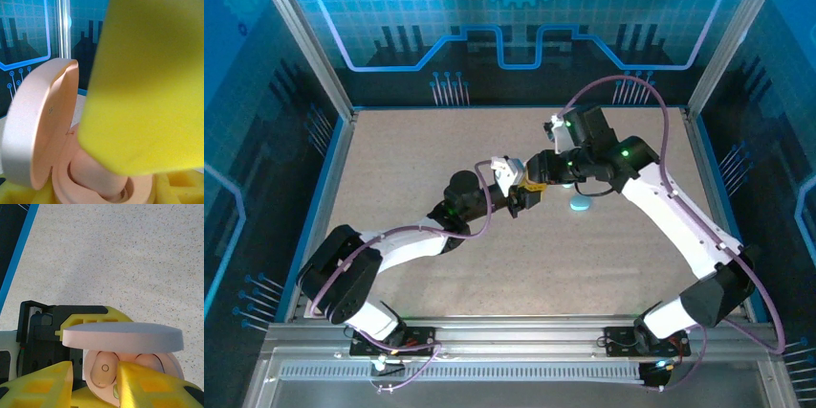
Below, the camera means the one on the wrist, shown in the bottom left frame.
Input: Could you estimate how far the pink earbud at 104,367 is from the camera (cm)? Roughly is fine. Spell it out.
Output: nine centimetres
